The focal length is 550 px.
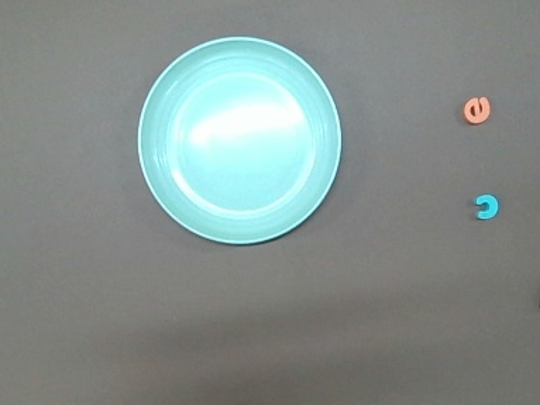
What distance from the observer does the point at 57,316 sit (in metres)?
0.562

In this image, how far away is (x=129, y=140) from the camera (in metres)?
0.561

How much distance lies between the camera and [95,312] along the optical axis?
1.846ft

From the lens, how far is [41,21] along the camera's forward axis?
0.558 meters

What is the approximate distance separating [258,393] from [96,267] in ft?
0.712

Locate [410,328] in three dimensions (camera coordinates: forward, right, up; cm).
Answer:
(56.8, 14.8, -13.2)

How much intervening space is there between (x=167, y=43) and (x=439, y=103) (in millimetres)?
280

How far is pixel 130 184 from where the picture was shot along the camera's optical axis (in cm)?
56.2

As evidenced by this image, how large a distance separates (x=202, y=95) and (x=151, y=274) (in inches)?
7.46

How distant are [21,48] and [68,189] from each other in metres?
0.148

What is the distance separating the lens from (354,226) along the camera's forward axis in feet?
1.858

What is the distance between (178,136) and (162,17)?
0.119m

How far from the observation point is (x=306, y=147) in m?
0.556

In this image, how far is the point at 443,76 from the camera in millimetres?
566

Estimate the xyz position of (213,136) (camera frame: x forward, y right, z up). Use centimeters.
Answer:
(55.4, -5.7, 6.5)

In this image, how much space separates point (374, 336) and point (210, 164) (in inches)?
9.70

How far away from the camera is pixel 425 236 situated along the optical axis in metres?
0.568

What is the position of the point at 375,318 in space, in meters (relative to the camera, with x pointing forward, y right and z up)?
(0.568, 0.110, -0.121)
